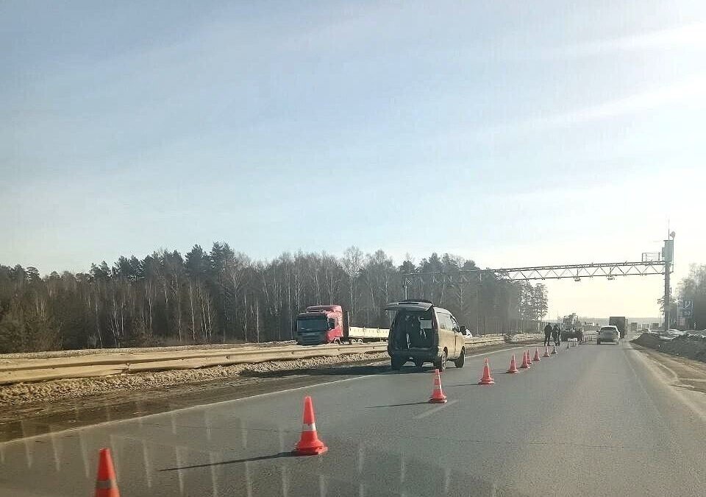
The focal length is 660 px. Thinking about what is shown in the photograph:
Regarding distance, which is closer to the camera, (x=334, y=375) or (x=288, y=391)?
(x=288, y=391)

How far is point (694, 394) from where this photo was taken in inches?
682

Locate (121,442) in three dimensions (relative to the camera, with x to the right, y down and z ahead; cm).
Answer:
(-331, 278, 942)

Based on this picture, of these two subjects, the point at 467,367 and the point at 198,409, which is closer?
the point at 198,409

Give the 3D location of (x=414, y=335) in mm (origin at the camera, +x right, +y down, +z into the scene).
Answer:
(2180, 3080, 23344)

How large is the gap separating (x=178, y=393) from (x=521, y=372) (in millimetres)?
12706

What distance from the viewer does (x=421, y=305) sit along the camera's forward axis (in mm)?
22812

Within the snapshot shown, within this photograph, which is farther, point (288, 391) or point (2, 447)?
point (288, 391)

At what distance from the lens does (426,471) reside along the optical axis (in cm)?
762

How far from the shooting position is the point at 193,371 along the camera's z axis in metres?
21.2

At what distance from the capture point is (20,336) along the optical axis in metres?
55.8

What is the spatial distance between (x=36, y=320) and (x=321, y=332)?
27914 millimetres

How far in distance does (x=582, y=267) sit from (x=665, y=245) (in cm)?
976

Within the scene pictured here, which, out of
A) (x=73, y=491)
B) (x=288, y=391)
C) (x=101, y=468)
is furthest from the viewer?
(x=288, y=391)

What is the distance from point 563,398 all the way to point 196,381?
424 inches

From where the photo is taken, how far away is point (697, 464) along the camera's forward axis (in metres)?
8.17

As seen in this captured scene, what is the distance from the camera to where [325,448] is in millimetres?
8734

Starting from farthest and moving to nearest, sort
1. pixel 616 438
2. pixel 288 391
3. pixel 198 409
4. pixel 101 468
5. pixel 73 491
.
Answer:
pixel 288 391, pixel 198 409, pixel 616 438, pixel 73 491, pixel 101 468

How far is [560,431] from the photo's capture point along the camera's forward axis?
418 inches

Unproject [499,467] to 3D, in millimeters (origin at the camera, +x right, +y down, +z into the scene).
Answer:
(1747, 2610, 7832)

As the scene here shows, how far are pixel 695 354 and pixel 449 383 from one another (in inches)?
1219

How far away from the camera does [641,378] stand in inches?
874

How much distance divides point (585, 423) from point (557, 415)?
87 cm
